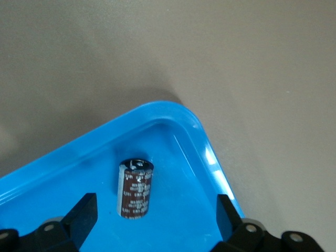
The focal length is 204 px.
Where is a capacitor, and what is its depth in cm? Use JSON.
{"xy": [135, 188], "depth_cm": 16.9}
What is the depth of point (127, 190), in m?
0.17
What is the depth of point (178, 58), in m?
0.18
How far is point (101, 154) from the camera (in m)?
0.19
